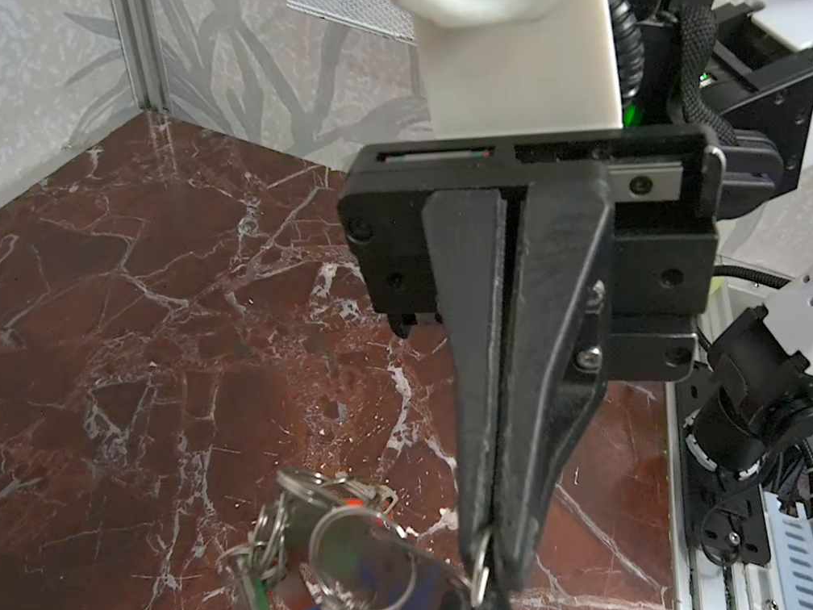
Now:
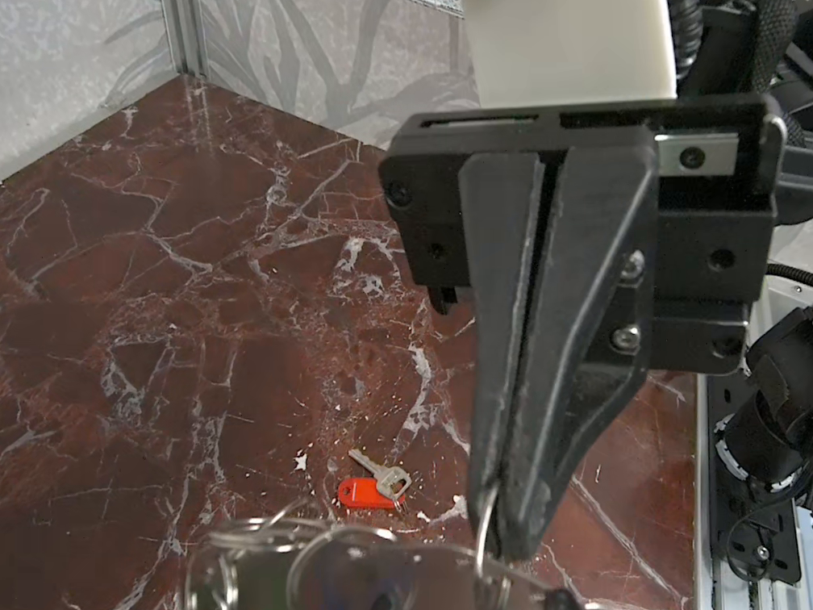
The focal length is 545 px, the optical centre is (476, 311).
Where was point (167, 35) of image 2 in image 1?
[128, 73]
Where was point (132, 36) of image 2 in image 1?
[93, 76]
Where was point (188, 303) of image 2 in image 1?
[166, 340]
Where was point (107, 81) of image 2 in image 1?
[70, 122]
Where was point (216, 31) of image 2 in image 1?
[177, 66]
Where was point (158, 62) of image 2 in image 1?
[120, 100]
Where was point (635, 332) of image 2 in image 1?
[596, 352]
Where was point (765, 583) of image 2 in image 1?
[738, 567]
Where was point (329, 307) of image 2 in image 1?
[307, 333]
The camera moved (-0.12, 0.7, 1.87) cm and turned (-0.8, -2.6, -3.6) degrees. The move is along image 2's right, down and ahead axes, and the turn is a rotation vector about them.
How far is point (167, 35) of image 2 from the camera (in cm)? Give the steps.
In image 1: (128, 73)
Lens distortion: small, but non-square pixels can throw off triangulation
Depth ≈ 72.4 cm
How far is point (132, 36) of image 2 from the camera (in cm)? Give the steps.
In image 1: (93, 76)
Lens distortion: small, but non-square pixels can throw off triangulation
Depth ≈ 67.9 cm
